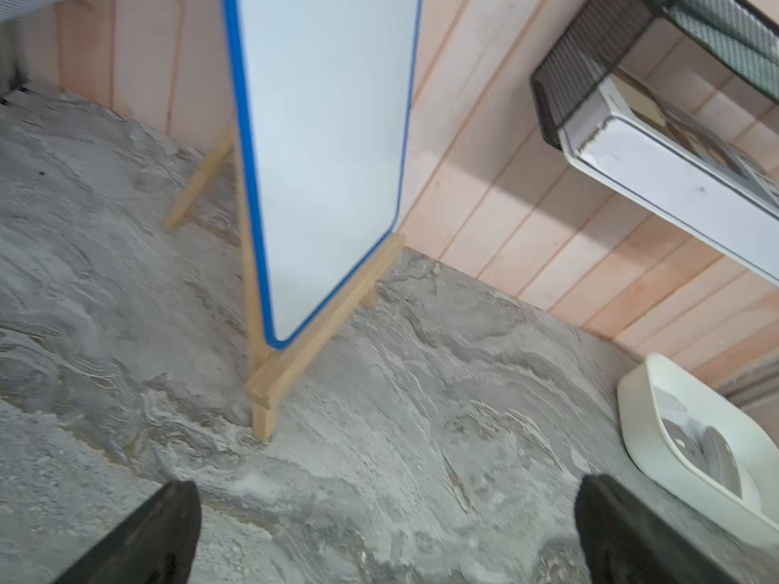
Q: Along the approach axis only, how far from the fingertips to the wooden easel?
A: 153 mm.
Q: How far is the wooden easel displaced sideways from the gripper fingers?
A: Left by 76 mm.
